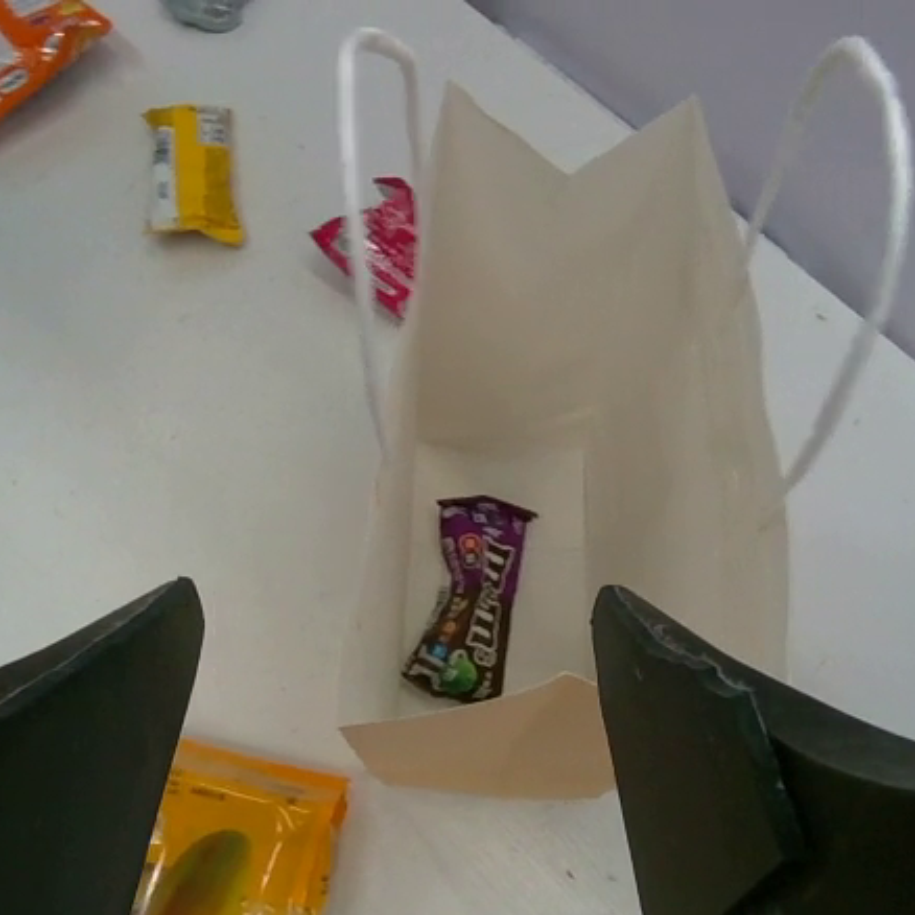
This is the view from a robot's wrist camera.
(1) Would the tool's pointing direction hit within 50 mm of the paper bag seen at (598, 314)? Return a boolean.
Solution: False
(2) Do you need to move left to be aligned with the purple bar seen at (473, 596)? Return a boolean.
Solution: False
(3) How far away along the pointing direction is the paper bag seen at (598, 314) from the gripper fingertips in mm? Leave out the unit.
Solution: 197
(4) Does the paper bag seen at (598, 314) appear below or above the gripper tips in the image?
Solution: Above
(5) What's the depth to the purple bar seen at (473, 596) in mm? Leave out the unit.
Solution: 462
